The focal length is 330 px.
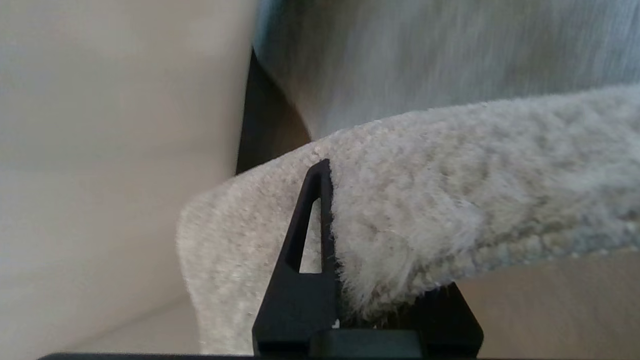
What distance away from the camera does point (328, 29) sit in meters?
0.459

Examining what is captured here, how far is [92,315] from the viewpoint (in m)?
0.513

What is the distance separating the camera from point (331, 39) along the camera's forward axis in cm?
46.0

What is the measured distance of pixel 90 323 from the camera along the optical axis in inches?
20.78

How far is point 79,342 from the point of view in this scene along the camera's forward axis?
1.805ft

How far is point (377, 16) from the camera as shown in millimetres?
387

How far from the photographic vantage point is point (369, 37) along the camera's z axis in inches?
15.82

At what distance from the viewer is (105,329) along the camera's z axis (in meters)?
0.568

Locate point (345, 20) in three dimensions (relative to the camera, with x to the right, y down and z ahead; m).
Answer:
(0.035, -0.211, 0.430)

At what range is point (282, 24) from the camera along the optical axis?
0.537 metres
